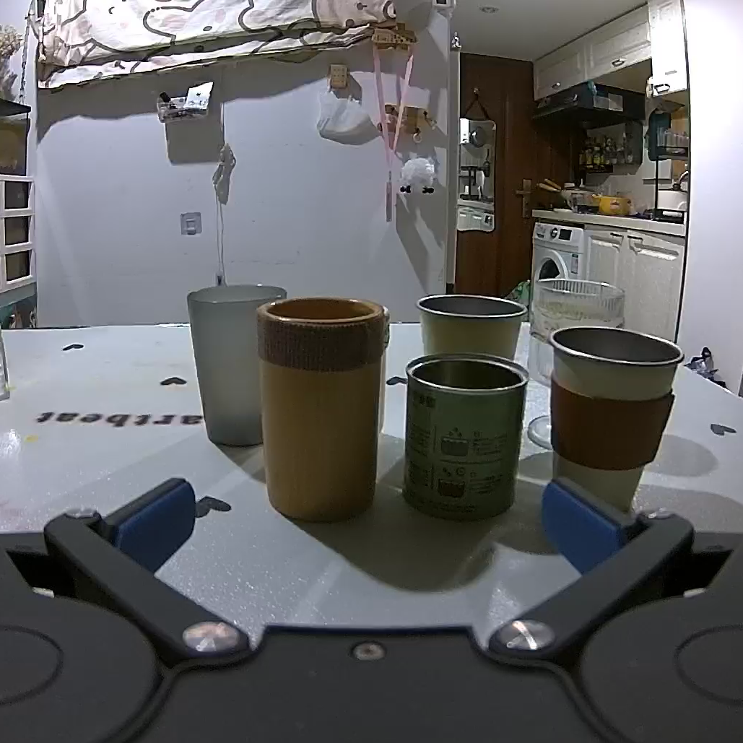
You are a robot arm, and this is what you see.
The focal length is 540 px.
In a right-to-left scan of the image, is the frosted grey tumbler met before or after the midpoint?
after

If the photo were rotated a quarter turn counterclockwise, would the frosted grey tumbler end up nearer the bottom or top?
bottom

